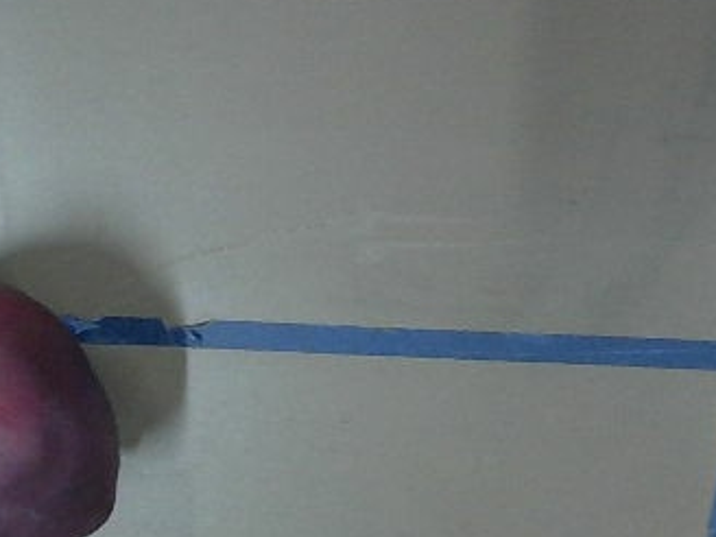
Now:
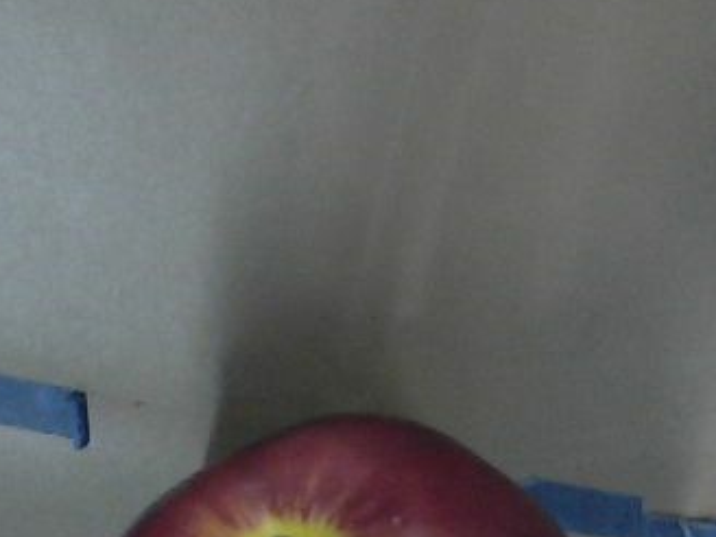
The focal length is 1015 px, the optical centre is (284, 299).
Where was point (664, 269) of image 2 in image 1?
[126, 188]
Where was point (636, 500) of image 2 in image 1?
[157, 320]
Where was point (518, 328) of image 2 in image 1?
[64, 233]
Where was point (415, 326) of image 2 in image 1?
[12, 240]
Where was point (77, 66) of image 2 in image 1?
out of view
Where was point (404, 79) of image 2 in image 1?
out of view
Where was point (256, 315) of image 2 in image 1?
out of view
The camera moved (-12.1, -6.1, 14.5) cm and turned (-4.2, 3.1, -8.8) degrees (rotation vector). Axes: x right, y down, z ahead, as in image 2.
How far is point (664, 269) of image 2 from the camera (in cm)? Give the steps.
Match in image 1: (126, 188)
Lens distortion: small
With the camera's turn undone = (126, 188) rotated by (4.2, -3.1, 8.8) degrees = (92, 83)
Shift in x = 92 - 664 = -572 px
Pixels from centre = 92 - 284 = -192 px
Depth = (focal length × move right - pixels from centre × move ahead) / shift = (1015 × (-12.1) - (-192) × 14.5) / (-572) = (-12281.5 - (-2784)) / (-572) = -9497.5 / (-572) = 16.6 cm
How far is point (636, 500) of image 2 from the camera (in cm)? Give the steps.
Match in image 1: (157, 320)
Lens distortion: small
With the camera's turn undone = (157, 320) rotated by (4.2, -3.1, 8.8) degrees = (105, 222)
Shift in x = 105 - 636 = -531 px
Pixels from centre = 105 - 284 = -179 px
Depth = (focal length × move right - pixels from centre × move ahead) / shift = (1015 × (-12.1) - (-179) × 14.5) / (-531) = (-12281.5 - (-2595.5)) / (-531) = -9686 / (-531) = 18.2 cm
